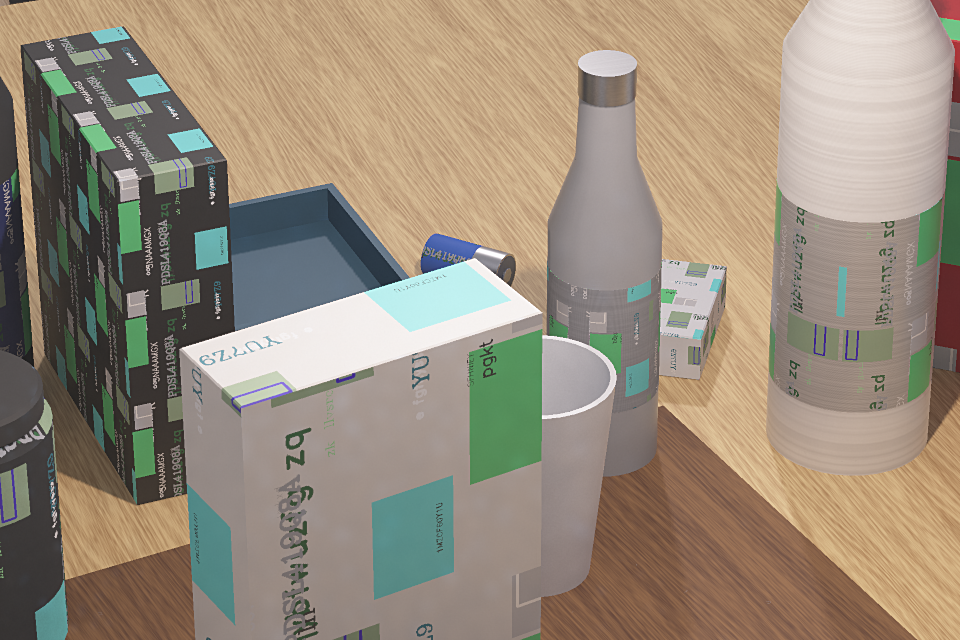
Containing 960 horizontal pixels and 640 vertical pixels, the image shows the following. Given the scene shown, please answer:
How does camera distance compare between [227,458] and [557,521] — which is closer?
[227,458]

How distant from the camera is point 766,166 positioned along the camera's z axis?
2.197 meters

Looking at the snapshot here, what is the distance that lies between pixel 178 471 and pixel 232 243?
0.268 metres

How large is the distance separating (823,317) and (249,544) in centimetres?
41.1

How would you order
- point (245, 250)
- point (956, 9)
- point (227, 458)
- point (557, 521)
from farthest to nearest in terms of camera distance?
point (245, 250) → point (956, 9) → point (557, 521) → point (227, 458)

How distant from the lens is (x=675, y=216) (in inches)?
84.36

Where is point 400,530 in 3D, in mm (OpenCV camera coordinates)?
(-36, 96, 1615)

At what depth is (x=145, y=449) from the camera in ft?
6.099

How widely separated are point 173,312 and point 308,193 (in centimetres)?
30.9

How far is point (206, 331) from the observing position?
1839mm

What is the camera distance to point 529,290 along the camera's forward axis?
81.39 inches

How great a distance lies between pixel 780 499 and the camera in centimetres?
187.7

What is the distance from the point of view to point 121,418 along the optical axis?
6.125 feet

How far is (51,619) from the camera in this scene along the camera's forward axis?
1.737 meters

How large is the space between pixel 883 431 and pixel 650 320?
14.2 centimetres

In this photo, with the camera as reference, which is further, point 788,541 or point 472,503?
point 788,541

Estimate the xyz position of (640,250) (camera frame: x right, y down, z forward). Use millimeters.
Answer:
(83, -36, 1828)
